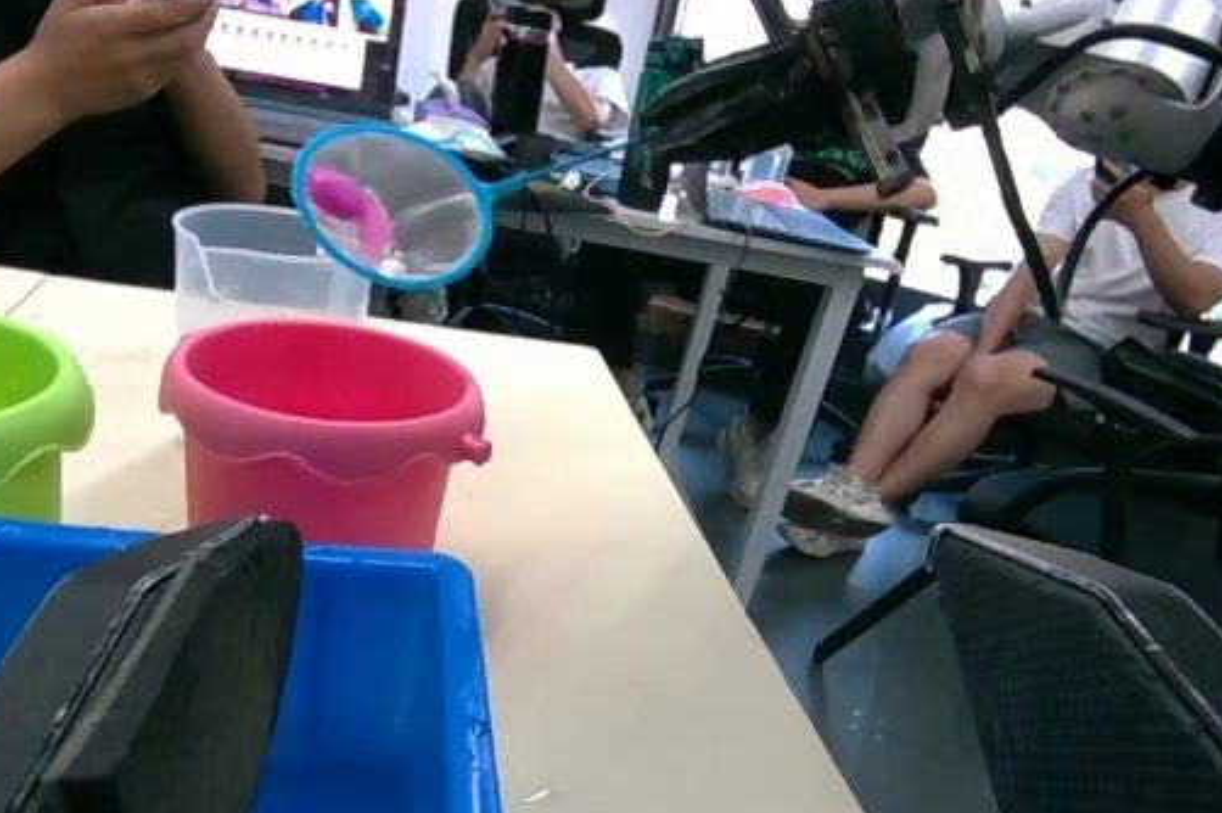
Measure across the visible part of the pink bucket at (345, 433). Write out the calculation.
Physical span ≈ 11.9 cm
Edges: (161, 407), (488, 454)
Span in pixels = √((488 − 161)² + (454 − 407)²) = 330 px
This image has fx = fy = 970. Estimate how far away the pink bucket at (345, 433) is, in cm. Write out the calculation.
Depth = focal length × physical span / span in pixels = 970 × 11.9 / 330 = 35.0 cm
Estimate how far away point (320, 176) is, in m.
0.404
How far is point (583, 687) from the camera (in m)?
0.383
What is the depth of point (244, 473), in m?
0.344
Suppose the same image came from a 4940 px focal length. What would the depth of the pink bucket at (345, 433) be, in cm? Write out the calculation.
Depth = focal length × physical span / span in pixels = 4940 × 11.9 / 330 = 178.1 cm
